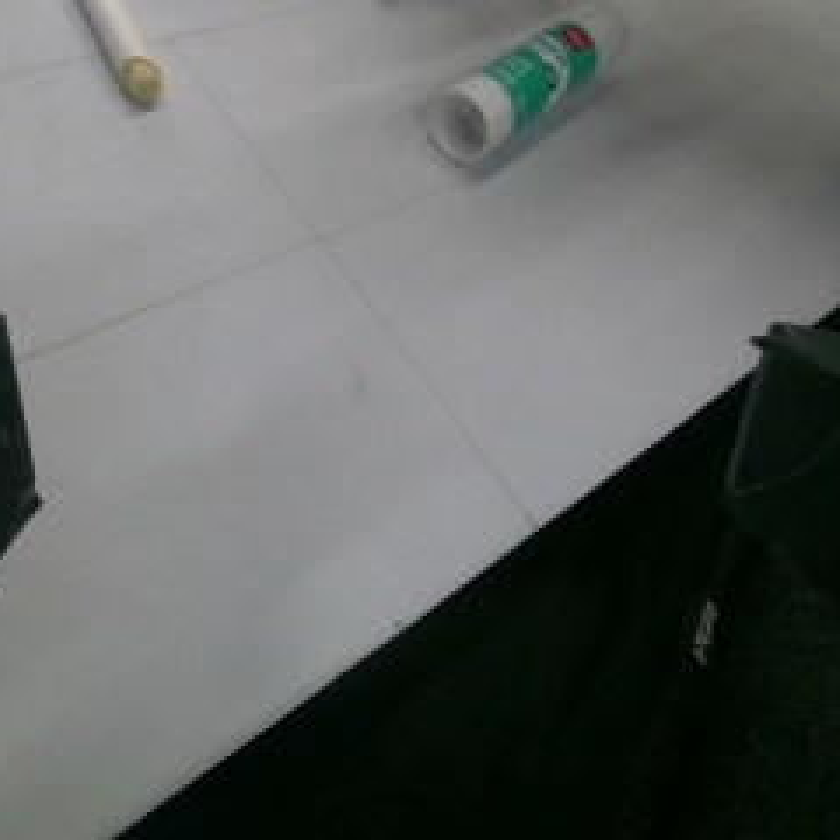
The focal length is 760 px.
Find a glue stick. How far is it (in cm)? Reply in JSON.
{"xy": [554, 64], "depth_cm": 26.5}
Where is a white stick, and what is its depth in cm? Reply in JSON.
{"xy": [124, 47], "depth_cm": 23.4}
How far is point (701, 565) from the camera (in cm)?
26.0
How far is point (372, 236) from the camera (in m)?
0.241
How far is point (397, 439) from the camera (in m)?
0.210
